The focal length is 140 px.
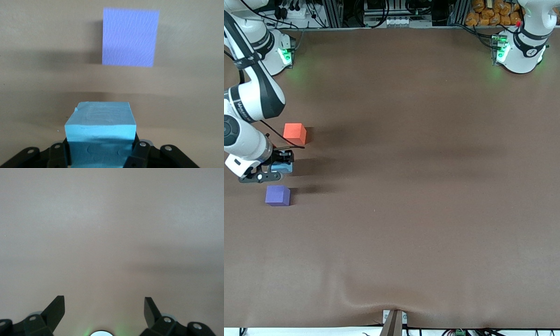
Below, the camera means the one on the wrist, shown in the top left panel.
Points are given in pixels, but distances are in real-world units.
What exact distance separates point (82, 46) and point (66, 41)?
0.024 meters

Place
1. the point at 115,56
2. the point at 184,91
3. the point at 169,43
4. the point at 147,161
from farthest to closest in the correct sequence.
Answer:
1. the point at 184,91
2. the point at 169,43
3. the point at 115,56
4. the point at 147,161

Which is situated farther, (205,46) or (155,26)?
(205,46)

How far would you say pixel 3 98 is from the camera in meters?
0.228

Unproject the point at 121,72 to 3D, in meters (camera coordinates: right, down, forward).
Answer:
(0.014, -0.020, 0.216)

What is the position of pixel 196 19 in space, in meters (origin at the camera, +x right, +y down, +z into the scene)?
(0.121, -0.094, 0.194)

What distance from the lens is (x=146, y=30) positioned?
13.9cm

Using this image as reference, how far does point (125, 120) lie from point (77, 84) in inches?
4.85

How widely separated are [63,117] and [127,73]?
0.443 ft

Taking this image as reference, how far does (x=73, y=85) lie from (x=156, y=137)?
17.7cm

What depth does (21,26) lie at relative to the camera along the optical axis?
0.645 feet

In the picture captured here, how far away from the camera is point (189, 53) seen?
20.8cm

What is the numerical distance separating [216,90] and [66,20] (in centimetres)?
26.3

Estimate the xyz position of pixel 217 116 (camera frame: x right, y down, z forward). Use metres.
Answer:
(0.186, 0.057, 0.238)

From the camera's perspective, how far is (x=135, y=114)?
237mm

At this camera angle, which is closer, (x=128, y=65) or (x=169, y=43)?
(x=128, y=65)

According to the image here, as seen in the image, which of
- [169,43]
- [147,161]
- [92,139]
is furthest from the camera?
[169,43]

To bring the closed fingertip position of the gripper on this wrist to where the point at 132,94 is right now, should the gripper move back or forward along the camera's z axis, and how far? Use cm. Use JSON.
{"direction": "forward", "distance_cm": 6.3}

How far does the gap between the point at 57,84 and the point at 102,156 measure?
142mm

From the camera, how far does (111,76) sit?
0.714ft

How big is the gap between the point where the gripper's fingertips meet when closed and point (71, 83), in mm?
101

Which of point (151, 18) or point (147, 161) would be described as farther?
point (151, 18)

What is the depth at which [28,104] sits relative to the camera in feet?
0.760

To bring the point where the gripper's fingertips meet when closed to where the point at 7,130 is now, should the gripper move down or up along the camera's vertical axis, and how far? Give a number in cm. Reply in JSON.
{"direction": "down", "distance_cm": 2.4}

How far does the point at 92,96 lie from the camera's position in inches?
8.96

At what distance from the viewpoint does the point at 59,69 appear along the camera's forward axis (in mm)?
215

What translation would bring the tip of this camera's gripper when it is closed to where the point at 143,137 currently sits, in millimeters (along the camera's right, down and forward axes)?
(69, 38, 86)
